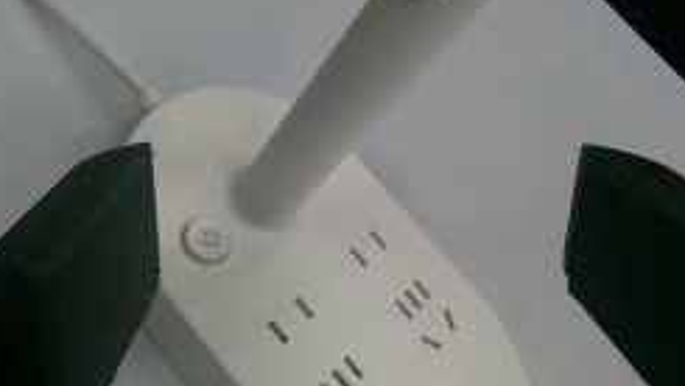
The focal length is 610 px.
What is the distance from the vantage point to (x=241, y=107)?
22.7 cm

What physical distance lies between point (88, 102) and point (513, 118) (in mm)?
246

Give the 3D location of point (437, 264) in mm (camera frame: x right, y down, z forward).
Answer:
(36, 27, 238)

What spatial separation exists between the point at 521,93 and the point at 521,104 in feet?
0.034

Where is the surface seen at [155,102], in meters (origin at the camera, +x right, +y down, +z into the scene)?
(-0.071, -0.034, 0.223)

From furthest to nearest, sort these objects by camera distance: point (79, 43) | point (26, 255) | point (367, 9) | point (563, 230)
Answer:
point (563, 230), point (79, 43), point (367, 9), point (26, 255)

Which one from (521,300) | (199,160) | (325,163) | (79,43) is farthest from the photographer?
(521,300)

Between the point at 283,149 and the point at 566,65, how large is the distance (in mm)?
321

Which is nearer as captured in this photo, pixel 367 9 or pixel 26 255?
pixel 26 255

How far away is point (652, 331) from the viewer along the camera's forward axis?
8.6 cm

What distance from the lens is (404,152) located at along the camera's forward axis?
0.308 m

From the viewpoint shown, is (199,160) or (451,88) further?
(451,88)

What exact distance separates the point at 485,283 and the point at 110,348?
229mm

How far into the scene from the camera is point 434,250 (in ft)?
0.791

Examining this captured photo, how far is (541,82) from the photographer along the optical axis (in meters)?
0.407

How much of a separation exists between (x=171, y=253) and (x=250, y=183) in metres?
0.033

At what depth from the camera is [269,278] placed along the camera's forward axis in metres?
0.199

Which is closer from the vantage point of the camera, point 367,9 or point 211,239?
point 367,9

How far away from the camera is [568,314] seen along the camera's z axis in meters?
0.308

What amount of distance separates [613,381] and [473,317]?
11.1 centimetres

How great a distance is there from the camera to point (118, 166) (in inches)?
3.56

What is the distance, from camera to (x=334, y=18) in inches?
13.16

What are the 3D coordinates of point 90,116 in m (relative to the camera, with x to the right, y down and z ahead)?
(-0.098, -0.030, 0.229)
